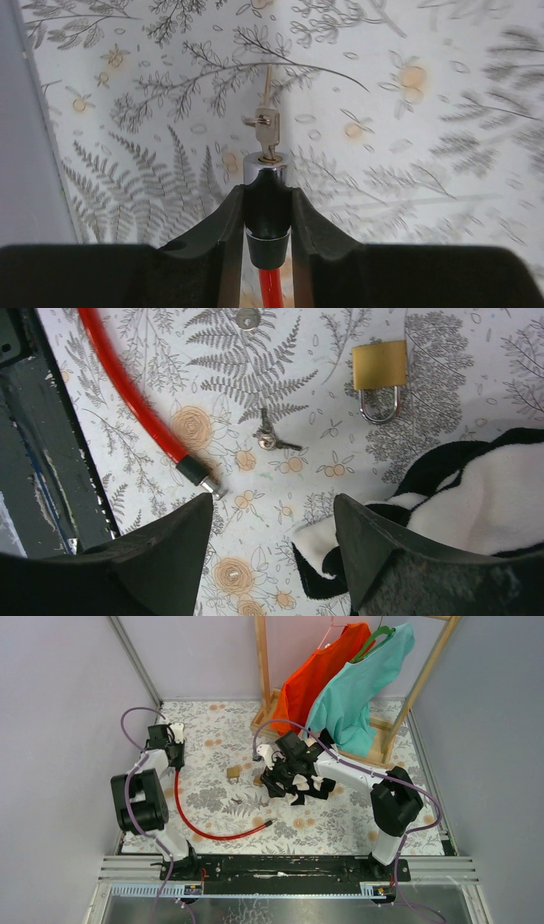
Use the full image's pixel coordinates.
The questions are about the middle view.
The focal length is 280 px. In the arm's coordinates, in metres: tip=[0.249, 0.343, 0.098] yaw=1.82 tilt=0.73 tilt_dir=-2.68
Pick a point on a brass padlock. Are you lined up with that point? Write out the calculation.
Brass padlock: at (380, 367)
Going straight down, the gripper lands at: (294, 469)
Offset right in the image ≈ 0.064 m
Offset up in the image ≈ 0.079 m
Image right, in the arm's axes = (cos(yaw), sin(yaw)) = (cos(1.82), sin(1.82)) = (-0.247, 0.969)
Image up, in the arm's axes = (-sin(yaw), cos(yaw)) = (-0.969, -0.247)
Move = offset right × image right + offset up × image up = 0.064 × (-0.247, 0.969) + 0.079 × (-0.969, -0.247) = (-0.092, 0.043) m
Target = tip + move = (0.249, 0.343) + (-0.092, 0.043) = (0.157, 0.386) m
Length of the move = √((-0.092)² + 0.043²) = 0.102 m
Lined up (within 0.02 m)? 0.102 ≥ 0.02, so no
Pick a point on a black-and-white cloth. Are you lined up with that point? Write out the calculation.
Black-and-white cloth: at (468, 500)
Going straight down, the gripper lands at: (294, 469)
Offset right in the image ≈ 0.108 m
Offset up in the image ≈ -0.005 m
Image right, in the arm's axes = (cos(yaw), sin(yaw)) = (cos(1.82), sin(1.82)) = (-0.247, 0.969)
Image up, in the arm's axes = (-sin(yaw), cos(yaw)) = (-0.969, -0.247)
Move = offset right × image right + offset up × image up = 0.108 × (-0.247, 0.969) + (-0.005) × (-0.969, -0.247) = (-0.022, 0.106) m
Target = tip + move = (0.249, 0.343) + (-0.022, 0.106) = (0.227, 0.449) m
Length of the move = √((-0.022)² + 0.106²) = 0.108 m
Lined up (within 0.02 m)? 0.108 ≥ 0.02, so no
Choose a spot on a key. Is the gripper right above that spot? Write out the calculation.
Key: at (270, 437)
Going straight down, the gripper lands at: (294, 469)
Offset right in the image ≈ -0.020 m
Offset up in the image ≈ 0.027 m
Image right, in the arm's axes = (cos(yaw), sin(yaw)) = (cos(1.82), sin(1.82)) = (-0.247, 0.969)
Image up, in the arm's axes = (-sin(yaw), cos(yaw)) = (-0.969, -0.247)
Move = offset right × image right + offset up × image up = -0.020 × (-0.247, 0.969) + 0.027 × (-0.969, -0.247) = (-0.021, -0.026) m
Target = tip + move = (0.249, 0.343) + (-0.021, -0.026) = (0.228, 0.317) m
Length of the move = √((-0.021)² + (-0.026)²) = 0.033 m
Lined up (within 0.02 m)? 0.033 ≥ 0.02, so no
